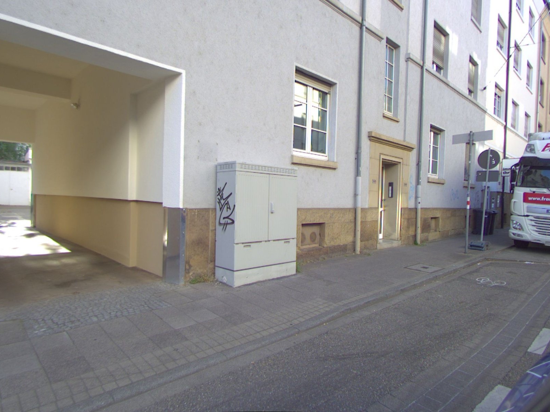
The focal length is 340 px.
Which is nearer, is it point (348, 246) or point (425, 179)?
point (348, 246)

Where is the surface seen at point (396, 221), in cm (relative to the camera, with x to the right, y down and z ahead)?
(358, 44, 1021)

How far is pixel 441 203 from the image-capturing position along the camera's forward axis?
40.5 feet

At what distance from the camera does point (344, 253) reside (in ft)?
26.5

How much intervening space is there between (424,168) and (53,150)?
11.7 meters

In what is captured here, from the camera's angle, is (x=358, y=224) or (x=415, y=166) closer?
(x=358, y=224)

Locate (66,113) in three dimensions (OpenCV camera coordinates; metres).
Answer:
(-5.64, -2.41, 9.04)

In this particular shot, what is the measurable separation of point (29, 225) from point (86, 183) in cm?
684

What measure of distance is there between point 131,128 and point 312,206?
3813 mm

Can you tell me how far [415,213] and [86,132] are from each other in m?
9.46

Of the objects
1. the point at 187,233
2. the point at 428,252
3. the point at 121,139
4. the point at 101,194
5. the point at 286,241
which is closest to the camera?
the point at 187,233

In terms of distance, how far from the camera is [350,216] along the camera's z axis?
26.9 feet

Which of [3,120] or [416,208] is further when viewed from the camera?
[3,120]

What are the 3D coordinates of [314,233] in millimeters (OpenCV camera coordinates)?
(866, 589, 7570)

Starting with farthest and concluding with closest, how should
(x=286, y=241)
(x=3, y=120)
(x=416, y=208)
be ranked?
(x=3, y=120) > (x=416, y=208) > (x=286, y=241)

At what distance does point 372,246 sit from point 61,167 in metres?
8.90

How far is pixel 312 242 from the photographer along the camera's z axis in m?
7.48

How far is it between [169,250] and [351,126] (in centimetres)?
518

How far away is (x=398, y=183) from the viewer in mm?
10157

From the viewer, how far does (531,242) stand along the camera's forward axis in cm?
1189

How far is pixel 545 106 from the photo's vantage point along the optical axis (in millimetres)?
26889

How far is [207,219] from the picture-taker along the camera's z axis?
17.6 feet

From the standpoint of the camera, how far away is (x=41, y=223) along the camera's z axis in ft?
38.3
